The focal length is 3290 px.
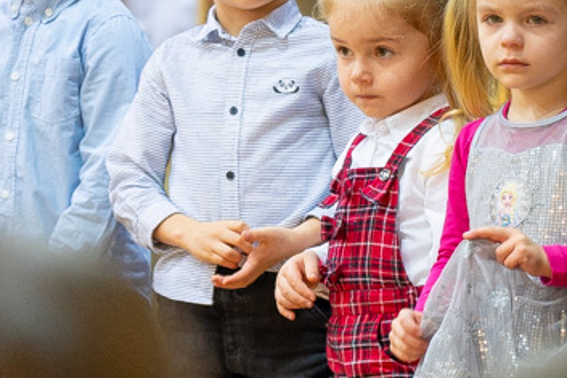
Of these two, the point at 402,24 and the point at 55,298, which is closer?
the point at 55,298

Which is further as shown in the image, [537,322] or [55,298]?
[537,322]

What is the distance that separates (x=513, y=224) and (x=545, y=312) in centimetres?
19

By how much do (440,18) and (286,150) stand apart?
1.36 ft

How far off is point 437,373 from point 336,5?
80 cm

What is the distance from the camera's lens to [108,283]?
1.51 m

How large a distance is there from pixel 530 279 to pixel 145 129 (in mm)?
1006

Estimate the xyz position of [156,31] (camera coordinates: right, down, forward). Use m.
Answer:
(-0.39, -0.49, 10.17)

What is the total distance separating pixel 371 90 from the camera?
238 inches

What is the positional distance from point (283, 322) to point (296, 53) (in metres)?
0.54

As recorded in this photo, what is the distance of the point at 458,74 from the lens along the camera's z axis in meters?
6.11

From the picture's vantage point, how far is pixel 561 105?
19.4 ft

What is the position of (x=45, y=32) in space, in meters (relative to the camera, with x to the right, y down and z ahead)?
(-0.48, -0.31, 6.60)

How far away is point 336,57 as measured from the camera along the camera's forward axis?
20.9 feet

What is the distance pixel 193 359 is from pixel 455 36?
0.84 meters

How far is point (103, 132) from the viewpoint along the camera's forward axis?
654cm

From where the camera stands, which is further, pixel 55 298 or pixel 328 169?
pixel 328 169

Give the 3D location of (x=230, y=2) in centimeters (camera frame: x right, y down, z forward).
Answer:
(-10, -36, 640)

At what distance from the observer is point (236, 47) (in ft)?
21.1

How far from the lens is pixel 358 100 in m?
6.10

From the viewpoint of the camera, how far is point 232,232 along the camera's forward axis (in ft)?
19.9
